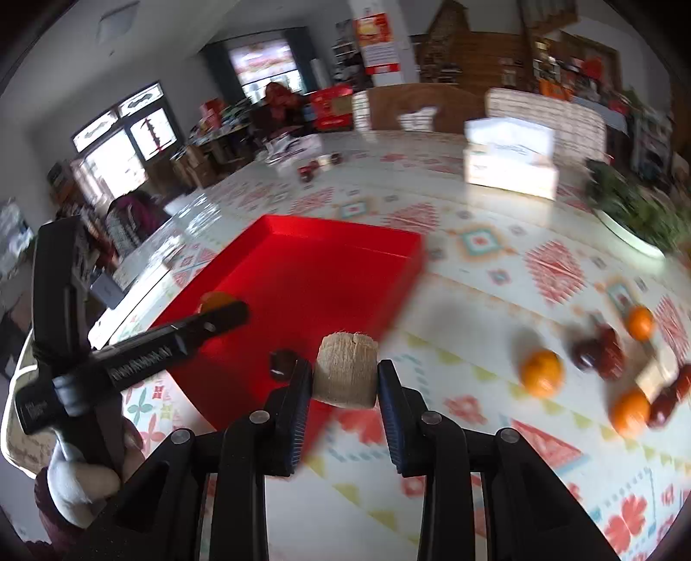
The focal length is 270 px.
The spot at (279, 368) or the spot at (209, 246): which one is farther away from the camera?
The spot at (209, 246).
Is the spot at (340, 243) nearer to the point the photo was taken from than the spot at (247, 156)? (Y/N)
Y.
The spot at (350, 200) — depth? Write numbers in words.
Fifteen inches.
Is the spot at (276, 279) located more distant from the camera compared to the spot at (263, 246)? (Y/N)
N.
